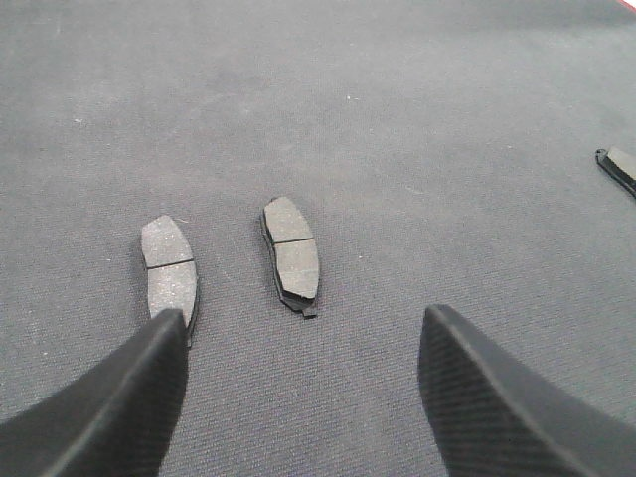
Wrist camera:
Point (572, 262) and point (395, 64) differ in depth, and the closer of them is point (572, 262).
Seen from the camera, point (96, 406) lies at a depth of 7.9 centimetres.
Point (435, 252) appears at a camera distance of 41.2 centimetres.
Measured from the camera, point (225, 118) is 49.6 centimetres away.
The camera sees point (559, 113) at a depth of 58.5 centimetres.
